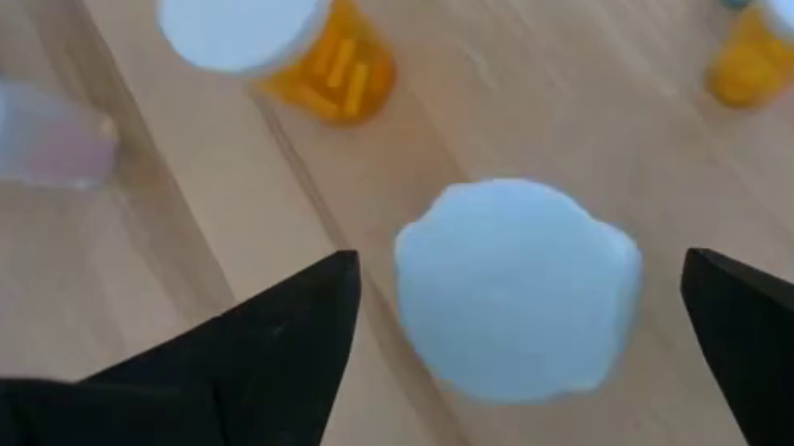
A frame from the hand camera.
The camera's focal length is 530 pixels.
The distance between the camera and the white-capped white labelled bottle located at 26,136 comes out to seventeen centimetres.
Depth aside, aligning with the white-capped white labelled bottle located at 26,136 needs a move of fifteen centimetres to the left and one centimetre up.
